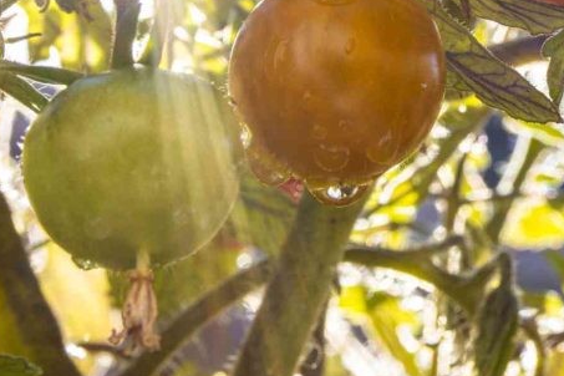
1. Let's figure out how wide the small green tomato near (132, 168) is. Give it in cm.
around 4.2 centimeters
